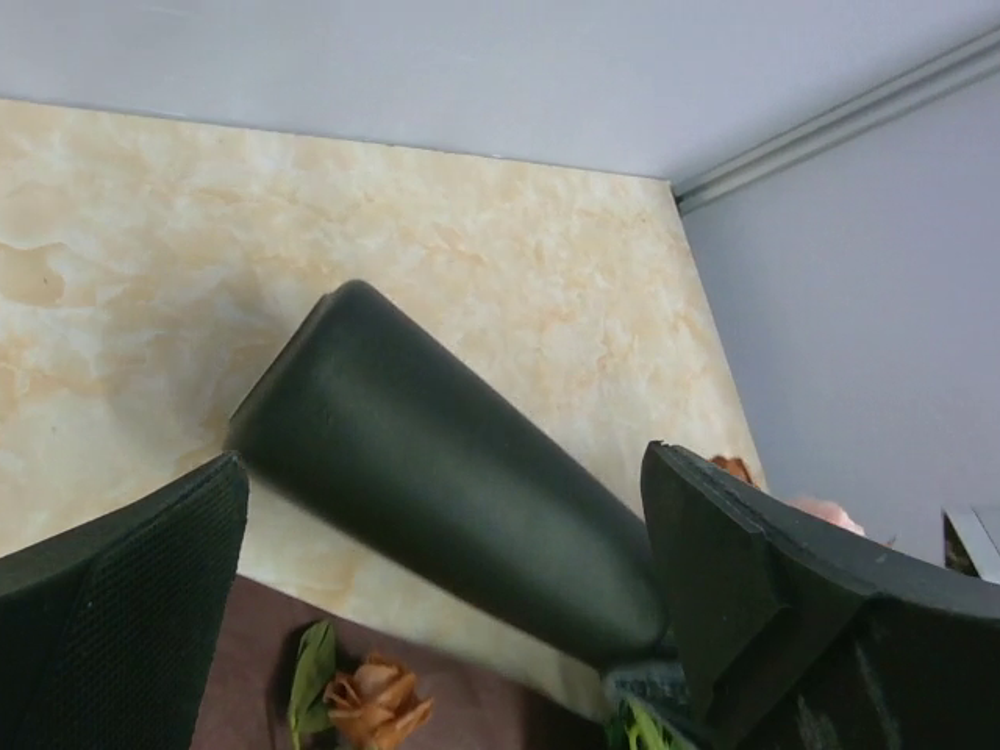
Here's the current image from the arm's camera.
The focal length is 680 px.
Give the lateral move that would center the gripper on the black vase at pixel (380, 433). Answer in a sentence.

The left-right offset of the black vase at pixel (380, 433) with respect to the end effector is 2.8 cm left.

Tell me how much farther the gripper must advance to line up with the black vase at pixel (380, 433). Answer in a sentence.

Along where the gripper points, the separation between its tips and the black vase at pixel (380, 433) is 6.7 cm.

